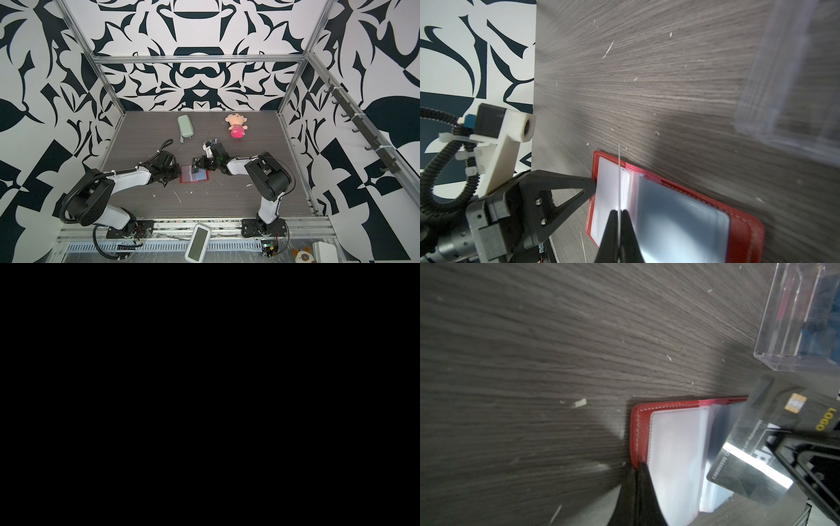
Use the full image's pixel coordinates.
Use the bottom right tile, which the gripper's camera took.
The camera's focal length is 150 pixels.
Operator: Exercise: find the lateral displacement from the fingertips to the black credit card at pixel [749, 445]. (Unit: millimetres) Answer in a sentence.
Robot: The arm's lateral step to align the jaws with the black credit card at pixel [749, 445] is 82 mm right.
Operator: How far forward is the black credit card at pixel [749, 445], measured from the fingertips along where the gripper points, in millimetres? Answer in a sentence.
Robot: Measured along the approach axis, the fingertips are short of the black credit card at pixel [749, 445] by 13 mm.
